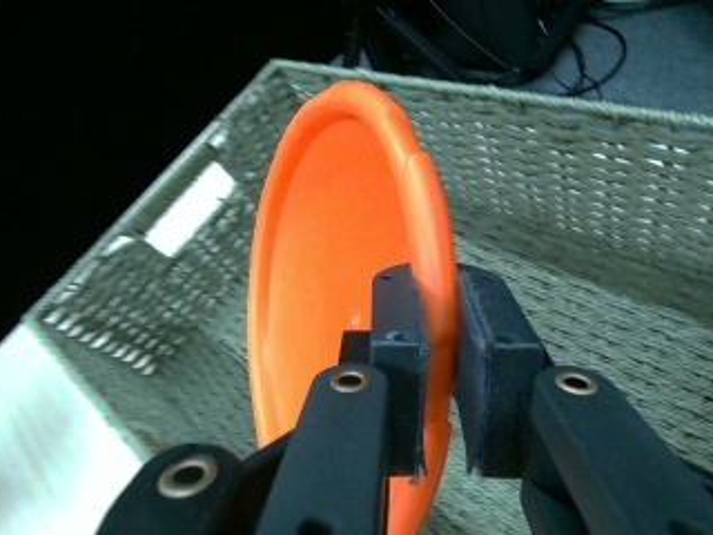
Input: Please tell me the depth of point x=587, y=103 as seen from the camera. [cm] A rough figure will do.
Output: 23 centimetres.
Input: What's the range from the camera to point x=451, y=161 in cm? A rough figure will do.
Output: 33 centimetres.
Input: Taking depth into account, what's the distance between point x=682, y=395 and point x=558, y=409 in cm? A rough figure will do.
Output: 24 centimetres.
